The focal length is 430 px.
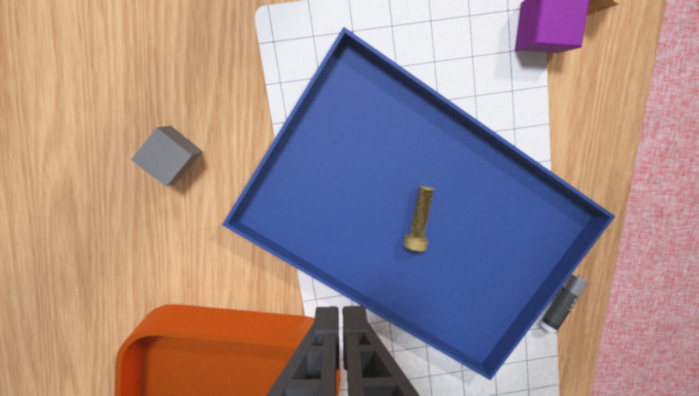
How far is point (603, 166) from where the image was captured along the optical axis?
342mm

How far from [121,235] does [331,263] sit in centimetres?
16.1

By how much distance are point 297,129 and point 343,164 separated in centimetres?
4.3

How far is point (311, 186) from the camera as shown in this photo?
32.5 cm

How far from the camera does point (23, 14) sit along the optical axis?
11.59 inches

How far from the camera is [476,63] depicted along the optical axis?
31.7cm

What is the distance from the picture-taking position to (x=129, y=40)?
0.302 meters

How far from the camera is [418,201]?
0.322 metres

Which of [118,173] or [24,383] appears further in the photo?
[24,383]

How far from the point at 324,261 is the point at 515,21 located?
0.742ft

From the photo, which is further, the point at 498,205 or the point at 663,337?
the point at 663,337

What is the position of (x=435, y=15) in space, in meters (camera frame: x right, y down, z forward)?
(0.061, -0.130, 0.309)

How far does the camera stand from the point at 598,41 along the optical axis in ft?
1.057

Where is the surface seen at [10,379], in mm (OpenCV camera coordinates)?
(-272, 145, 347)

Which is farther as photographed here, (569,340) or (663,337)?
(663,337)

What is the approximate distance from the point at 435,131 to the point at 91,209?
0.865ft

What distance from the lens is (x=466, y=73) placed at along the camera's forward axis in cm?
31.8
